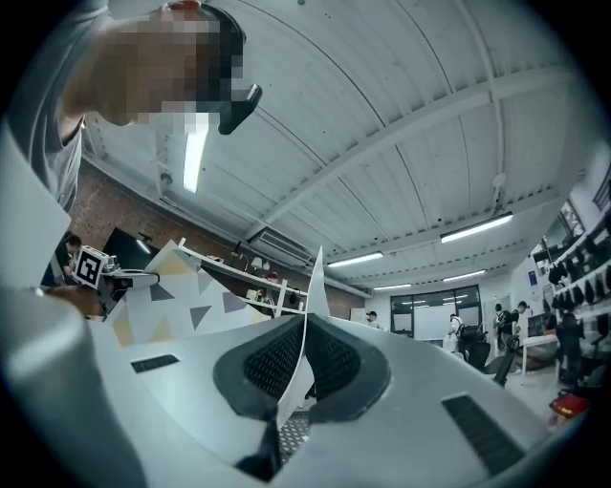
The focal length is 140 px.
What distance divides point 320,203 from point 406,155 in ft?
4.15

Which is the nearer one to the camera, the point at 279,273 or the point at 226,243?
the point at 226,243

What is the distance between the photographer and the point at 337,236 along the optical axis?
2.80 meters

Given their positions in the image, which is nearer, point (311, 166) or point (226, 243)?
point (311, 166)

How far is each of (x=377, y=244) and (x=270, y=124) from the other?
2670mm

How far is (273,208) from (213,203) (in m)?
1.26

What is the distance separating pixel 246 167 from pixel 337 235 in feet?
6.36

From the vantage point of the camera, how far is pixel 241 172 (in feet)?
5.68

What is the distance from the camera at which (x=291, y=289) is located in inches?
114.21

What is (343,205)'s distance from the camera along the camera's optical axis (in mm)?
2030

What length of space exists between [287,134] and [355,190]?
1.05m

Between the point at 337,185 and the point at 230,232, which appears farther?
the point at 230,232

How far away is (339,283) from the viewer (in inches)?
170.98

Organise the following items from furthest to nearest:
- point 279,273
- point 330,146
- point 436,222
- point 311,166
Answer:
point 279,273 > point 436,222 > point 311,166 > point 330,146

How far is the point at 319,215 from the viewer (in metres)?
2.31

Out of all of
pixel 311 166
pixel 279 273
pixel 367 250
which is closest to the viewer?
pixel 311 166

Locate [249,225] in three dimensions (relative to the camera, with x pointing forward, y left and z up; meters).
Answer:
(2.950, 1.199, 0.387)

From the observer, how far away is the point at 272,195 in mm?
2063

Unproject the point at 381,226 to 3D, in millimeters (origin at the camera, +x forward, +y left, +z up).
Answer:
(2283, -1298, 293)

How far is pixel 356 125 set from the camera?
1057mm

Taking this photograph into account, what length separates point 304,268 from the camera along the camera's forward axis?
3.81 meters

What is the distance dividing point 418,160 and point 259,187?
6.606ft

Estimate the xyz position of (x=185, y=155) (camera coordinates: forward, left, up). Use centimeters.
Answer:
(112.3, 126.0, 93.9)
